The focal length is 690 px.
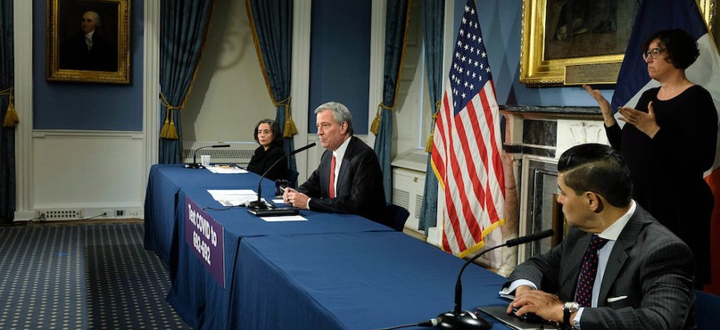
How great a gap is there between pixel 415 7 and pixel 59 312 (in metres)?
4.97

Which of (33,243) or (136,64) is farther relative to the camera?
(136,64)

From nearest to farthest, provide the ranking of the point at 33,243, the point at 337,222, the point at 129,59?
1. the point at 337,222
2. the point at 33,243
3. the point at 129,59

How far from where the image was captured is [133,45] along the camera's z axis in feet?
22.9

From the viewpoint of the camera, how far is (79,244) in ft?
19.0

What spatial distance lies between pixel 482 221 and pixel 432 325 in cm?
325

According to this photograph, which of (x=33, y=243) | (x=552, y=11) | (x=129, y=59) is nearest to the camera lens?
(x=552, y=11)

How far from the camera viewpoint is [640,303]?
5.64 feet

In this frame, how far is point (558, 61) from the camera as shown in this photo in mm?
4666

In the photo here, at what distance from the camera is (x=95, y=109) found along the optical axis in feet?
22.7

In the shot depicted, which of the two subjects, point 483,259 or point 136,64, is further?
point 136,64

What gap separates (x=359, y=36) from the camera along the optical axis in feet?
25.3

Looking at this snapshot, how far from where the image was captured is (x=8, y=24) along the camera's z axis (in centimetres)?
653

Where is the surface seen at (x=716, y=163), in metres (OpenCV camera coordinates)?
(1.63, -0.01, 3.14)

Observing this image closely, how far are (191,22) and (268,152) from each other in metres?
2.22

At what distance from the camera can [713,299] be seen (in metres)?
1.72

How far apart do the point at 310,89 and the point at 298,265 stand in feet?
17.9

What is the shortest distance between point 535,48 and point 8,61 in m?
4.87

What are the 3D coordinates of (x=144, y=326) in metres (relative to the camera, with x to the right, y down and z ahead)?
(-1.14, 0.86, 3.68)

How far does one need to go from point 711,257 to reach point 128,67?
5.62m

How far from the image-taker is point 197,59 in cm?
718

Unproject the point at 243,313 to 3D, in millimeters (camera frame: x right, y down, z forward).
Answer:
(-442, 562, 2616)

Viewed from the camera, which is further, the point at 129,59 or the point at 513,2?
the point at 129,59
